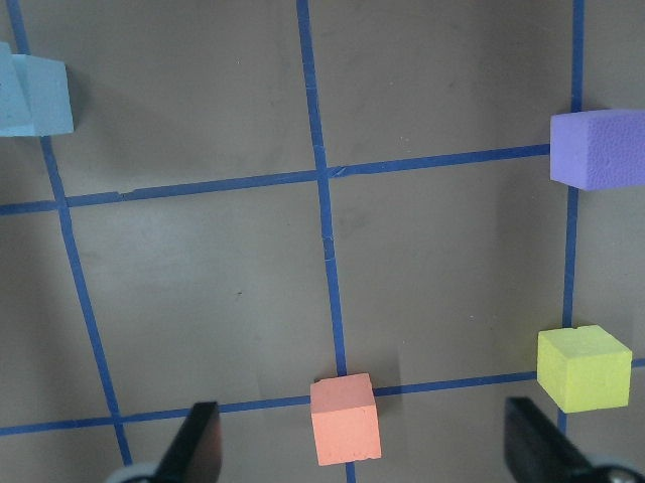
Estimate the sideways and vertical offset of the top block near (597,145) from the gripper's line of sight.
=> 20.2 cm right; 11.0 cm up
How far ahead of the fingertips is the top block near (597,145), measured along the gripper's pointing direction?
=> 22.3 cm
